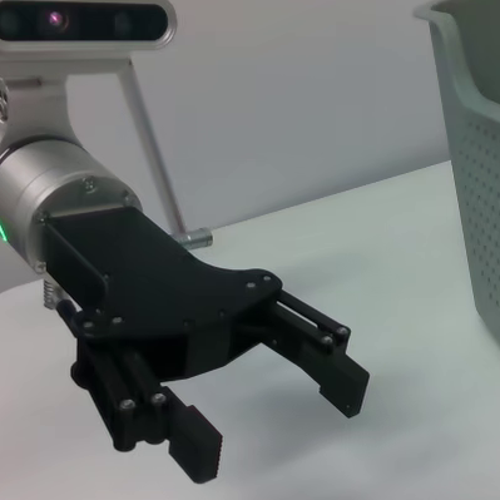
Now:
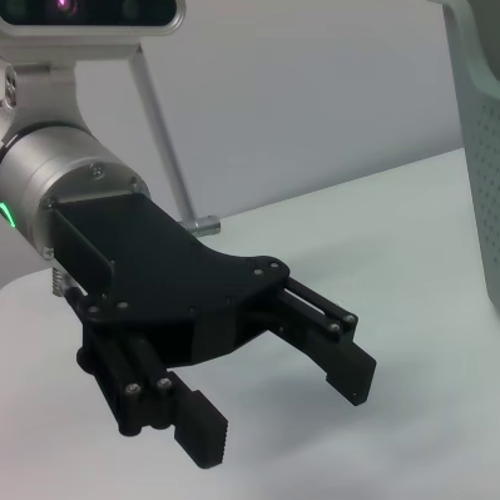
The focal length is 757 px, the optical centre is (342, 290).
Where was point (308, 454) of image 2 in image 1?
[296, 468]
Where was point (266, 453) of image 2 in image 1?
[253, 467]
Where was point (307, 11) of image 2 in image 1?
[297, 25]
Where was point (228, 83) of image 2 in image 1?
[218, 95]
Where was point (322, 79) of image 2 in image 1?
[312, 92]
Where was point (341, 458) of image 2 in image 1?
[329, 472]
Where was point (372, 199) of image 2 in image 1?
[362, 211]
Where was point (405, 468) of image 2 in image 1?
[392, 482]
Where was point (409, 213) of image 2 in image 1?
[398, 225]
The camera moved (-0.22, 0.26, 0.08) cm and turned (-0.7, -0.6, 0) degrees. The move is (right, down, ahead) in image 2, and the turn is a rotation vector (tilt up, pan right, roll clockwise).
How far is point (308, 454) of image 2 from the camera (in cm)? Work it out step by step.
Same point in image 1: (296, 468)
Lens distortion: small
With the camera's turn undone = (296, 468) rotated by (0.7, 0.6, 0) degrees = (304, 458)
Shift in x = 304 − 308 = -4 px, too small to triangulate
Estimated depth ≈ 39.6 cm
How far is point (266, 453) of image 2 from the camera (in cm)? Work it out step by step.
Same point in image 1: (253, 467)
Lens distortion: small
With the camera's turn undone = (253, 467) rotated by (0.7, 0.6, 0) degrees = (261, 457)
Shift in x = 261 − 266 = -5 px, too small to triangulate
Estimated depth ≈ 40.5 cm
